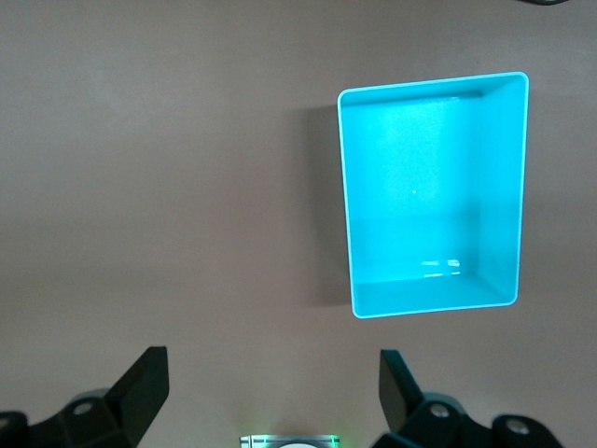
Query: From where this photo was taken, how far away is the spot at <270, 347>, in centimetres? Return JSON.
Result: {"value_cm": 65.8}
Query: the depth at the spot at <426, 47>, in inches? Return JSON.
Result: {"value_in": 20.9}
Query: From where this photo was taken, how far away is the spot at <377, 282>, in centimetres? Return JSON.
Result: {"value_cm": 62.3}
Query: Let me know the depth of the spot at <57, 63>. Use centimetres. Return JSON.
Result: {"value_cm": 54.1}
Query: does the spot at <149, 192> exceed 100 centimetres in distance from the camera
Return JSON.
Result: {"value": false}
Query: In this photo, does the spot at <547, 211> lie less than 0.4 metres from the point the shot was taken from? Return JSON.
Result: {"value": false}
